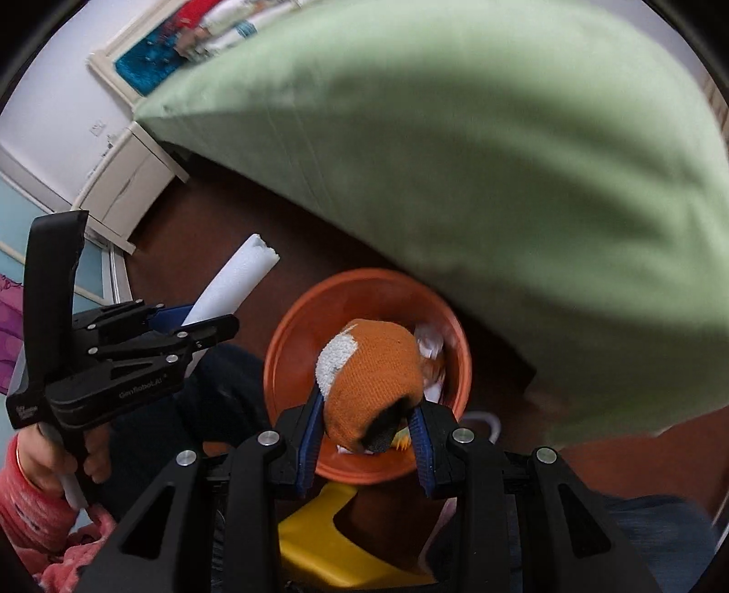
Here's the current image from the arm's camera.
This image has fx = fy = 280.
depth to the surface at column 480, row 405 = 48 cm
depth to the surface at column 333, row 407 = 10 cm
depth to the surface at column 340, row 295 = 36 cm
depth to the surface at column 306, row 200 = 41 cm
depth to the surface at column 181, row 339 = 13 cm
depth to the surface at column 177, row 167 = 107 cm
